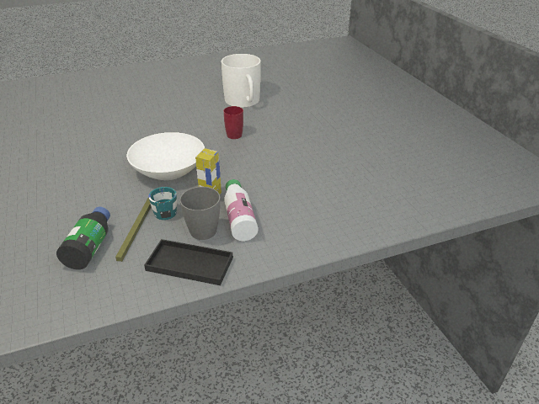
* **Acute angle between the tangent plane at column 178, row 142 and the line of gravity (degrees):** 38 deg
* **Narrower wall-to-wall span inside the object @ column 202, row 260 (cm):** 6.0 cm
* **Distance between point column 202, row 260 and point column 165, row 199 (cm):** 17.2 cm
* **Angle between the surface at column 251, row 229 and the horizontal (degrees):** 90 deg
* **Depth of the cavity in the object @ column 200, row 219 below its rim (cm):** 6.8 cm
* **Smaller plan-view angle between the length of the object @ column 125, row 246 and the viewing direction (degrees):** 7 deg
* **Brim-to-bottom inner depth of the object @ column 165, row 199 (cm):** 3.9 cm
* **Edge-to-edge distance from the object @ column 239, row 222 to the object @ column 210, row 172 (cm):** 1.3 cm
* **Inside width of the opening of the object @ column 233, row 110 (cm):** 4.3 cm
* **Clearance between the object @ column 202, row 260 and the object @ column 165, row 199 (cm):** 6.5 cm
